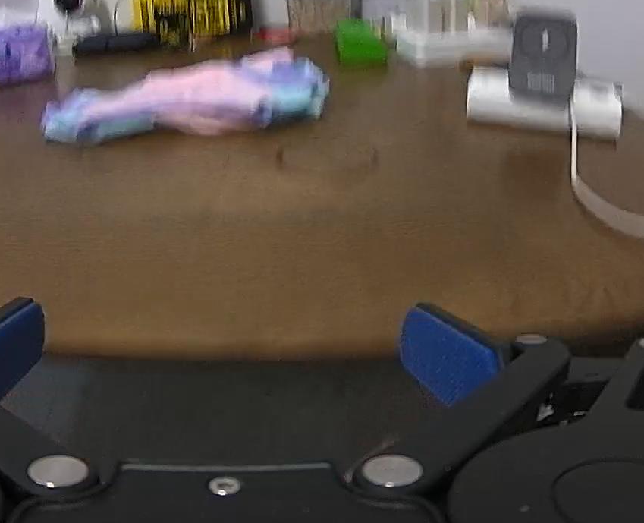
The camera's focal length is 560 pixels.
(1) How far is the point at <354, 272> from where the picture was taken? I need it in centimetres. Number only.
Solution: 30.8
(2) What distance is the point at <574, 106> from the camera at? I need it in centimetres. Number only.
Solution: 44.6
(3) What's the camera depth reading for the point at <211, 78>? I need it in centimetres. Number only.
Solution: 52.3
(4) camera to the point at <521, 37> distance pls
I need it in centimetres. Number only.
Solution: 46.3
